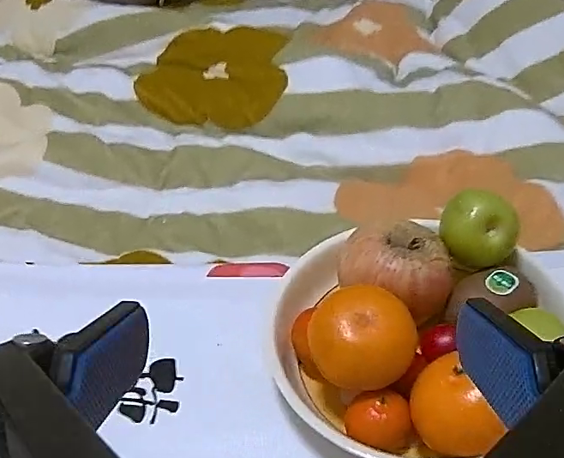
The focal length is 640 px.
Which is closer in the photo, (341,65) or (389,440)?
(389,440)

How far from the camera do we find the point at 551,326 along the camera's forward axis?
1.104 ft

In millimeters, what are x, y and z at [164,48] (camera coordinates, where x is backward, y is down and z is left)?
(-1089, -316, 211)

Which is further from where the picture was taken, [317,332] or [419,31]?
[419,31]

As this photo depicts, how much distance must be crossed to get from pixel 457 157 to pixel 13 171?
621 millimetres

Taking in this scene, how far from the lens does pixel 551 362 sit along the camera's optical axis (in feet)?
0.345

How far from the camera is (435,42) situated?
117.4 cm

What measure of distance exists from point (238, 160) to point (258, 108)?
10.9cm

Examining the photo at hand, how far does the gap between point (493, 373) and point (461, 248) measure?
0.283 metres

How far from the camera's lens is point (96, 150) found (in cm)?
88.3

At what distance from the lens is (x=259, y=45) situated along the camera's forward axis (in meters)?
1.018

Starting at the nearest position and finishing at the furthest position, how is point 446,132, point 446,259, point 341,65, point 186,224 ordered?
point 446,259 < point 186,224 < point 446,132 < point 341,65

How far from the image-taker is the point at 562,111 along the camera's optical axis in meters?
0.967

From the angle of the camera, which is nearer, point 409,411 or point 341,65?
point 409,411

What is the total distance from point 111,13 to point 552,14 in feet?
2.741

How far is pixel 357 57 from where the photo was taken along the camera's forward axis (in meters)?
0.984

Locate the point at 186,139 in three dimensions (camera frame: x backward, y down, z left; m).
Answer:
(-0.923, -0.130, 0.140)

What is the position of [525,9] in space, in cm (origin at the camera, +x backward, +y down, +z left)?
(-105.0, -39.2, -44.3)

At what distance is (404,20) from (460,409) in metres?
1.023

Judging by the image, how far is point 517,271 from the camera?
1.299ft

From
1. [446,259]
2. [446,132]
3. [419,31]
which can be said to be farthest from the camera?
[419,31]

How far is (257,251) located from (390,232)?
0.371 metres

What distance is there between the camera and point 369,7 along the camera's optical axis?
48.10 inches
